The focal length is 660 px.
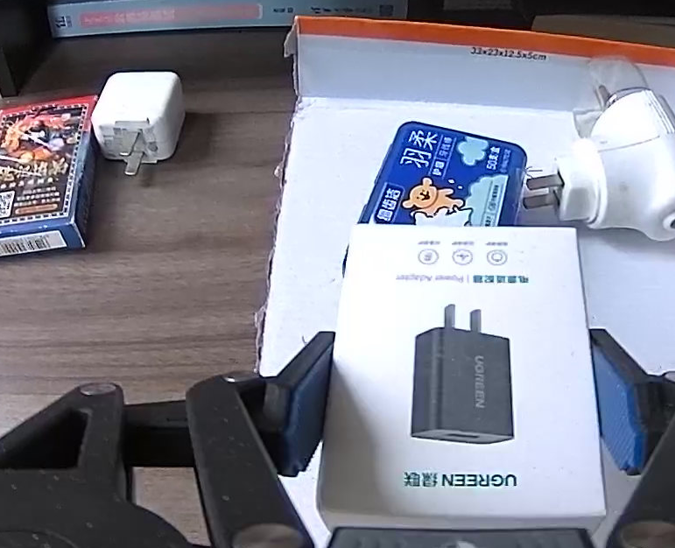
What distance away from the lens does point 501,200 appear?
0.254m

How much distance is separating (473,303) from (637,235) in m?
0.180

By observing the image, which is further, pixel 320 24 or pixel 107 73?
pixel 107 73

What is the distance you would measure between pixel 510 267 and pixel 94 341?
180 millimetres

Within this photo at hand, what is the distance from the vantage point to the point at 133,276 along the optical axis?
0.907 ft

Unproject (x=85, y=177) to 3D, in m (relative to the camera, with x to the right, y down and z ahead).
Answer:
(-0.122, -0.042, 0.294)

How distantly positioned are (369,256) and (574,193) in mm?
143

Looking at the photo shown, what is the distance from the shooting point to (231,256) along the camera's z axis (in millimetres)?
283

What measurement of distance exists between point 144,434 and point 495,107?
28.9 centimetres

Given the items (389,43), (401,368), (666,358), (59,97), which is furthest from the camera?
(59,97)

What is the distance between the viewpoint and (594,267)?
10.76 inches

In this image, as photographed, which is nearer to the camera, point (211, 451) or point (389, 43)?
point (211, 451)

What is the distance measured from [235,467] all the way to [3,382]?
0.674ft

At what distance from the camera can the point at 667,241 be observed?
281 mm

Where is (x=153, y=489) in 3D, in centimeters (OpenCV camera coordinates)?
(-6.7, 7.7, 21.8)

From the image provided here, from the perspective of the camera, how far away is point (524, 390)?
126mm

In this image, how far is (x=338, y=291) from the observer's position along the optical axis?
26.9cm

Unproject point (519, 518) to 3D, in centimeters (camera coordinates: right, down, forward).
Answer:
(3.2, 4.6, 11.1)

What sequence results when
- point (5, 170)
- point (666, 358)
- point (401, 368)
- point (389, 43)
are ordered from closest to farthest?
1. point (401, 368)
2. point (666, 358)
3. point (5, 170)
4. point (389, 43)

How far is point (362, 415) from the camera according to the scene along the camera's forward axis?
0.130 m

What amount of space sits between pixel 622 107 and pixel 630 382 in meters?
0.200

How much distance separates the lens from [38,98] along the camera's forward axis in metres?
0.353
